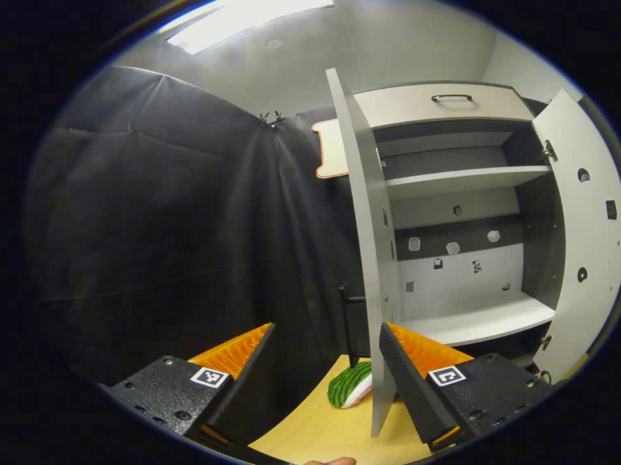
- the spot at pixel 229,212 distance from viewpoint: 59cm
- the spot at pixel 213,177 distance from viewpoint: 55cm
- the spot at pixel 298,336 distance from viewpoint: 74cm
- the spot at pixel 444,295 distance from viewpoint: 58cm
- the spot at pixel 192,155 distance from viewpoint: 48cm
